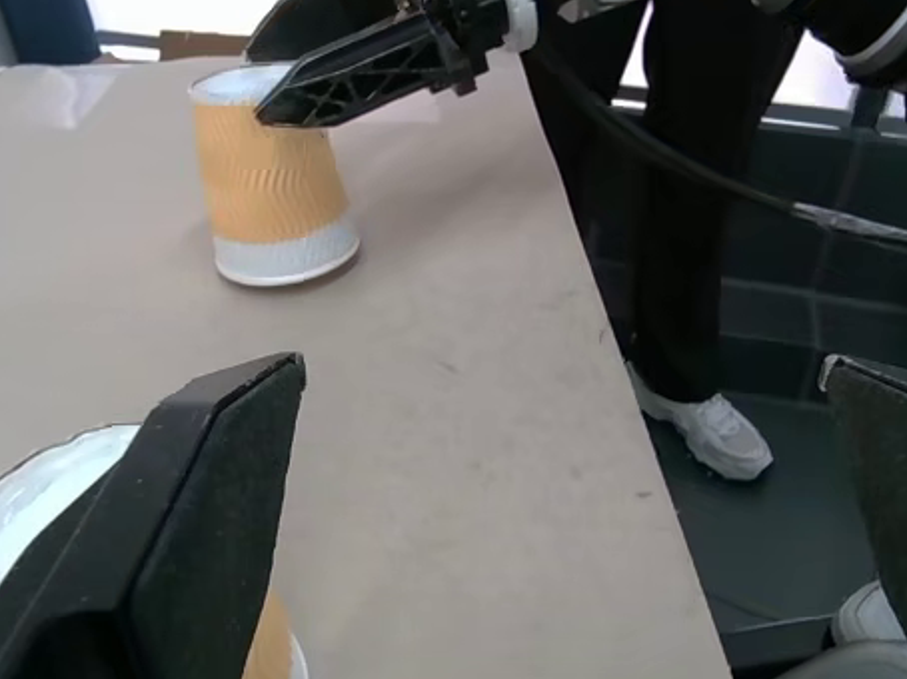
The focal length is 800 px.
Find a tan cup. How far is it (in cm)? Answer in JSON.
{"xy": [284, 230], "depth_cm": 34.6}
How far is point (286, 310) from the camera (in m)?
0.356
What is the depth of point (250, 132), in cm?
31.9
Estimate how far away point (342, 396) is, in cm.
31.1
